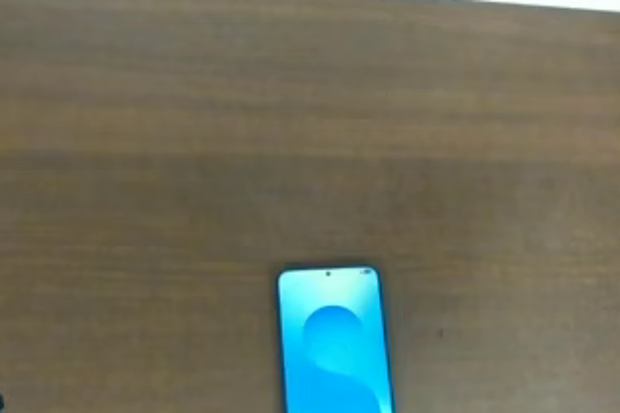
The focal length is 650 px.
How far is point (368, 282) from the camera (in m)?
0.466
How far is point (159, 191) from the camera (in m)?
0.464
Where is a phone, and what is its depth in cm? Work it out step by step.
Pixel: (336, 368)
Edge pixels: (286, 390), (390, 379)
Apparent span = sqrt((390 - 286)^2 + (390 - 379)^2) = 105 px
Real span: about 7.3 cm
Depth = focal length * real span / apparent span = 650 * 7.3 / 105 = 45.2 cm
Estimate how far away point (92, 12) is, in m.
0.493
